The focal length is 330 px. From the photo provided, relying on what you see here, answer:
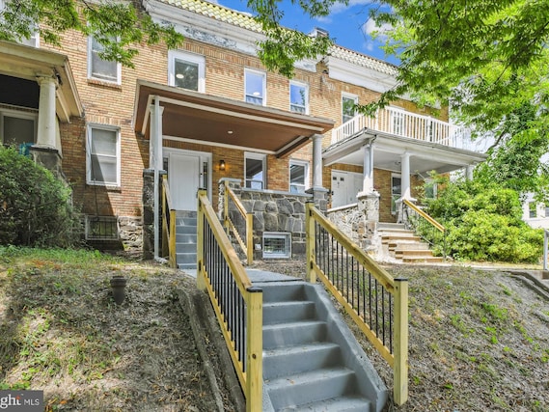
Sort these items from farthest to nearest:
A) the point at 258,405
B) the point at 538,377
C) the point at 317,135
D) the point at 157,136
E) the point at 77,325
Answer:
the point at 317,135 → the point at 157,136 → the point at 538,377 → the point at 77,325 → the point at 258,405

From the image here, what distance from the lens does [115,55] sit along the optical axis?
617cm

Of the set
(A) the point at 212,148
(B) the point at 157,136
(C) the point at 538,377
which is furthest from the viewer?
(A) the point at 212,148

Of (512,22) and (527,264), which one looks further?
(527,264)

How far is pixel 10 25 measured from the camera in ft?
19.7

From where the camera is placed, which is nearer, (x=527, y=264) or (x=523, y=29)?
(x=523, y=29)

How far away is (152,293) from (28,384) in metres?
1.34

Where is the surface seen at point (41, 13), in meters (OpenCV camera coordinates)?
(-3.87, -3.19, 5.62)

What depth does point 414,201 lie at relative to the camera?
11.3 metres

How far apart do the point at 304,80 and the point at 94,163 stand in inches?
295

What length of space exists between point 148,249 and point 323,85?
8.94 meters

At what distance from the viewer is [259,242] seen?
26.7ft

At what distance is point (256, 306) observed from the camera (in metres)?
2.31

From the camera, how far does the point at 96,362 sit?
258cm

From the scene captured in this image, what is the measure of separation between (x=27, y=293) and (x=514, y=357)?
5.32 m

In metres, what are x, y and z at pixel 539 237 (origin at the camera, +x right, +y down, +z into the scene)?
(8.05, 0.96, 9.72)

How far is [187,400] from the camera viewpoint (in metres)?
2.44

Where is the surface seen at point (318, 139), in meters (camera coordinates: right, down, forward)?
(1.19, -1.77, 8.72)

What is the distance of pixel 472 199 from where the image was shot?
1055cm

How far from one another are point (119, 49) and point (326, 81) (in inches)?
321

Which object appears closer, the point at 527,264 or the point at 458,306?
the point at 458,306

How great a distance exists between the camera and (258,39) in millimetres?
11008

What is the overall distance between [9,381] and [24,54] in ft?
19.3
